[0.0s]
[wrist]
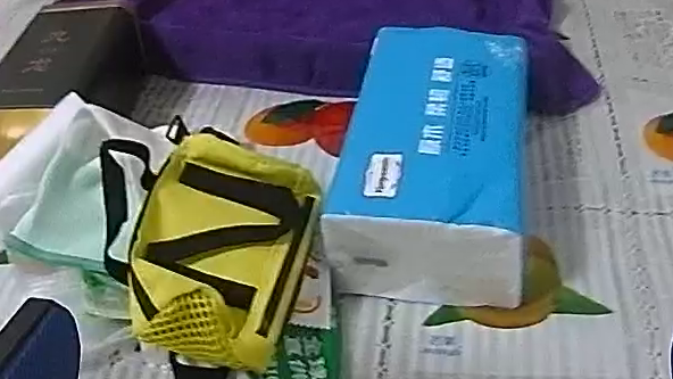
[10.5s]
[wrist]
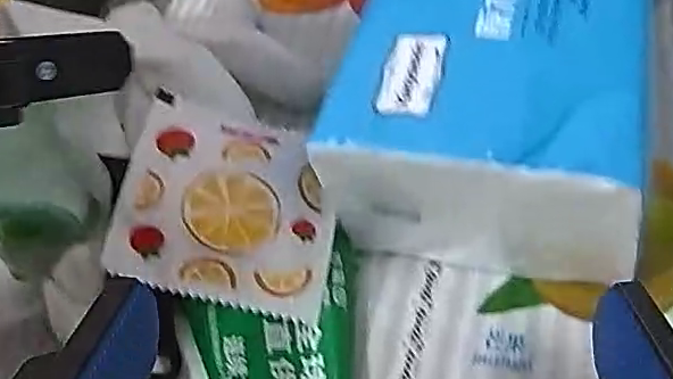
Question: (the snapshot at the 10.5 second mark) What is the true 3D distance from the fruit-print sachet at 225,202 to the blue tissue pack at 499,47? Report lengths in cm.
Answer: 9.1 cm.

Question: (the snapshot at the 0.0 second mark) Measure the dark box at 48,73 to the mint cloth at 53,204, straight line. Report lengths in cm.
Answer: 10.7 cm.

